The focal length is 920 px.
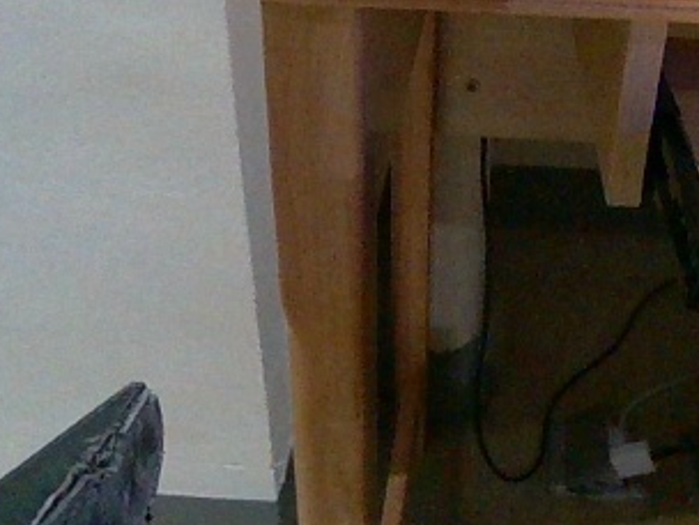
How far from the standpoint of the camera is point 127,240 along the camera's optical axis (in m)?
0.738

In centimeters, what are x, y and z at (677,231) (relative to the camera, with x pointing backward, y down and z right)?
(-30.6, -1.1, 11.3)

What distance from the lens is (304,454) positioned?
0.459 meters

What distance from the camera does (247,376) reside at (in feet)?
2.645

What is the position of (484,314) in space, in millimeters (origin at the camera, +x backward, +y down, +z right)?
(-1002, 57, 149)

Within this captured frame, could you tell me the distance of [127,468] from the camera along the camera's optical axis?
9.4 centimetres

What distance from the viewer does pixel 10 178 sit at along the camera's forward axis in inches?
28.28

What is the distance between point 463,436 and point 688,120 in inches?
29.63

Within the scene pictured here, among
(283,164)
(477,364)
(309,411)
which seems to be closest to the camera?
(283,164)

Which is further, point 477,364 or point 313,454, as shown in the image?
point 477,364

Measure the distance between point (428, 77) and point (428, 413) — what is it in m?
0.446

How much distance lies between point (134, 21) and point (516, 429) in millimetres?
648

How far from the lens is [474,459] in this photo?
3.367 ft

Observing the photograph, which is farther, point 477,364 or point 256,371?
point 477,364

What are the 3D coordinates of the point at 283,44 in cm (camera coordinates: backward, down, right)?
(-33.2, -7.8, -2.3)

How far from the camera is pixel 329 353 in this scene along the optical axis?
415 millimetres

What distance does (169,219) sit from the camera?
0.722 metres

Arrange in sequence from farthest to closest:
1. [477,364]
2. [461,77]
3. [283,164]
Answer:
1. [477,364]
2. [461,77]
3. [283,164]

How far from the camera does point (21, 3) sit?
2.103 ft

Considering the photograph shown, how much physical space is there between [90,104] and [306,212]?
1.178 feet

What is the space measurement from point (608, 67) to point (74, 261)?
52.5 centimetres

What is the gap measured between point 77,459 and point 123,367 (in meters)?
0.749
